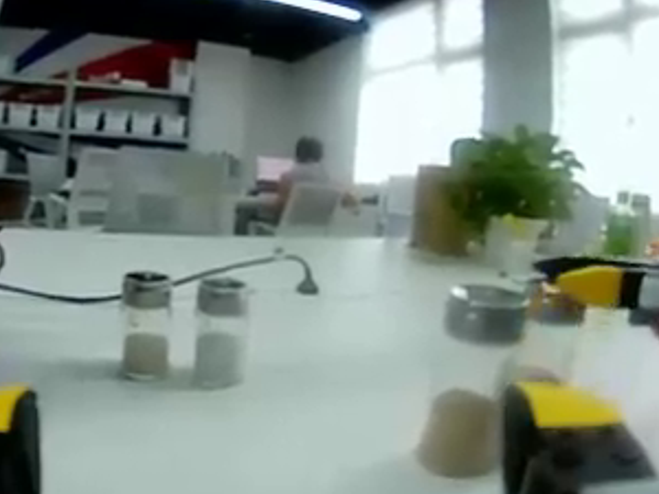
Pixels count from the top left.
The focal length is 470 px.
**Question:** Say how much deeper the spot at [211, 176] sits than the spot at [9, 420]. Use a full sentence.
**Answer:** Relative to the camera, the spot at [211, 176] is deeper than the spot at [9, 420] by 5.2 feet.

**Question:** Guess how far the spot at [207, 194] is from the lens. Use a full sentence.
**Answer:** From the lens, the spot at [207, 194] is about 5.5 feet away.

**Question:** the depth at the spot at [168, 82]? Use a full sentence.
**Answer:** The picture puts the spot at [168, 82] at a depth of 15.9 feet.

